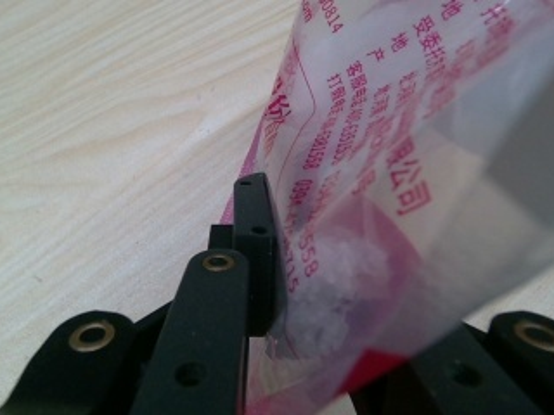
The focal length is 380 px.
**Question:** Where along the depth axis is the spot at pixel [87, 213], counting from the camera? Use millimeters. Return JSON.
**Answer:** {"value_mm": 139}

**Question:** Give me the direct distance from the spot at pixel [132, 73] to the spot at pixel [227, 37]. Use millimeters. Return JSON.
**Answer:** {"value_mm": 52}

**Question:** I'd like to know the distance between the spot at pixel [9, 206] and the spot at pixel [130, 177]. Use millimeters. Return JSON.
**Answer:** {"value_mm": 47}

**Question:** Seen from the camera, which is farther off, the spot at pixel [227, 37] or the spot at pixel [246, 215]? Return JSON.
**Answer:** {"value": "spot at pixel [227, 37]"}

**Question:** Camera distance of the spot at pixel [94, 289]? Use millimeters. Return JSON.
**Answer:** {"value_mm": 125}

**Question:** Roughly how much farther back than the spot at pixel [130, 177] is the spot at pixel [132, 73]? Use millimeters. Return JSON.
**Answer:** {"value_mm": 28}

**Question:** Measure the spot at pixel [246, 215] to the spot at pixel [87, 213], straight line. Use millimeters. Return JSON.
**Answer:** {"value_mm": 85}

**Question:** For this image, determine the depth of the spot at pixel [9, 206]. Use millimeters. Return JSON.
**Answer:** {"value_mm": 138}

